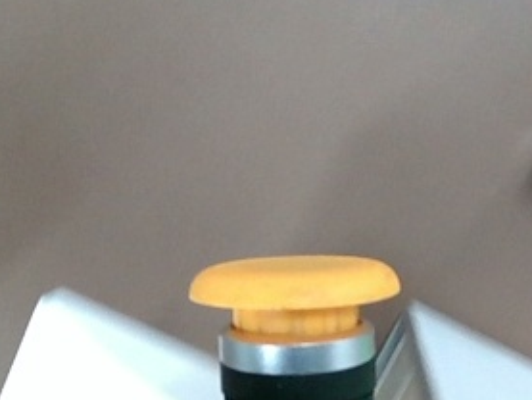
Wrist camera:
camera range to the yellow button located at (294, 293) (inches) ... 5.2
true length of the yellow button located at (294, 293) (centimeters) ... 3.7
